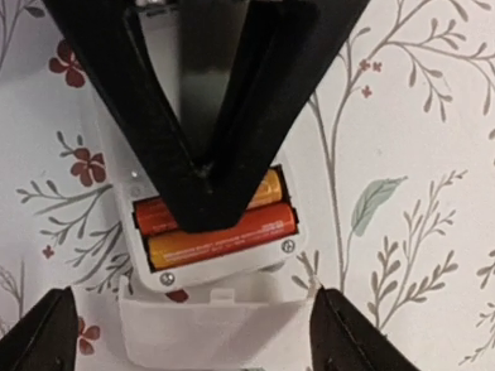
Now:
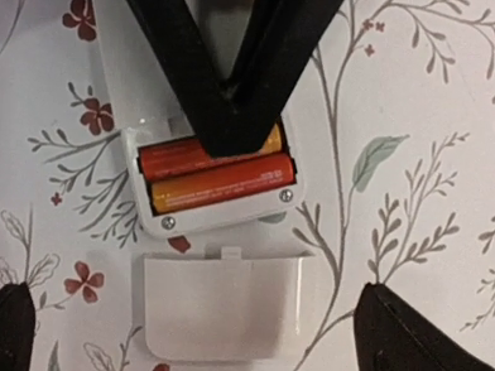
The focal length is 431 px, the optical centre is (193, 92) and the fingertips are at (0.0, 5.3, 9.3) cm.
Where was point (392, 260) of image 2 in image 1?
[391, 301]
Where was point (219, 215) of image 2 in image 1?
[219, 268]
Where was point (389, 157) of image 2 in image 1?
[387, 199]
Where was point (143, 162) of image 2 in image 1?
[139, 217]
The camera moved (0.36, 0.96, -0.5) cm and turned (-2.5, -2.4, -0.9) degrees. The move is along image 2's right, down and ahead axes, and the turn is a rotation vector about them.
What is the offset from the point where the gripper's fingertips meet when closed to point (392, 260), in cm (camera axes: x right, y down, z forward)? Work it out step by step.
In image 1: (391, 301)
Lens distortion: too large to triangulate
Depth ≈ 13.4 cm
Right of the camera ≈ 7.1 cm
Down from the camera ≈ 6.0 cm
From the fingertips = (right, down, depth) - fingertips = (7.1, 6.0, 13.4) - (0.0, 5.3, 9.3) = (7.1, 0.7, 4.1) cm
Is that point where the fingertips would close? no
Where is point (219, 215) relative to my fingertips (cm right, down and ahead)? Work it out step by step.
In image 1: (219, 268)
Lens distortion: too large to triangulate
Depth ≈ 12.5 cm
Right of the camera = (x - centre x) × depth / focal length = (219 - 193) × 12.5 / 431 = 0.8 cm
Down from the camera = (y - centre y) × depth / focal length = (215 - 92) × 12.5 / 431 = 3.6 cm
From the fingertips = (right, down, depth) - fingertips = (0.8, 3.6, 12.5) - (0.0, 5.3, 9.3) = (0.8, -1.7, 3.2) cm
Is that point where the fingertips would close? no
